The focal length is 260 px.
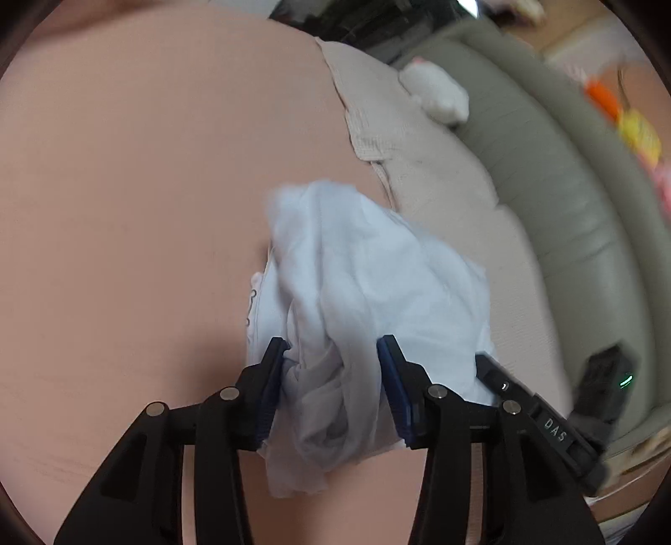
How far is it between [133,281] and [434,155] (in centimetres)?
54.0

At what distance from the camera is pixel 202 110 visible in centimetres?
22.2

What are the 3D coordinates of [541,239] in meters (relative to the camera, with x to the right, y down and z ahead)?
(0.511, -0.094, 0.463)

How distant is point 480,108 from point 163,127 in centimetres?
83.4

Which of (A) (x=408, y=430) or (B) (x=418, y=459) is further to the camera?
(B) (x=418, y=459)

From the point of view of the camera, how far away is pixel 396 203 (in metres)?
0.34

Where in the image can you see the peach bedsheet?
[147, 189]

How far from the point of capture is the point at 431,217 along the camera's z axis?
0.34 meters

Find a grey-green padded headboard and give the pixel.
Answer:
(566, 189)

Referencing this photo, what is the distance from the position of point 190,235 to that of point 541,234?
0.69 meters

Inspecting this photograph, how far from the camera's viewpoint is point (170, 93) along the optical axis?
0.667ft

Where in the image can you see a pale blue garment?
[357, 285]

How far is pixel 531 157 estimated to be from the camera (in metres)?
0.47

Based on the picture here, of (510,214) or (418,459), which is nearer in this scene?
(418,459)

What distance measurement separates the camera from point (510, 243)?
44.6 centimetres

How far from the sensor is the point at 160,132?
7.12 inches

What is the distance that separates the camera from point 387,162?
0.37 metres

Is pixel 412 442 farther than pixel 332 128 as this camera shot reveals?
No

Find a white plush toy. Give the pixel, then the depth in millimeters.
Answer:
(436, 97), 560 millimeters

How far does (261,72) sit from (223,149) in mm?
250

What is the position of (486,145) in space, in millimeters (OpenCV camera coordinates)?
(447, -381, 567)
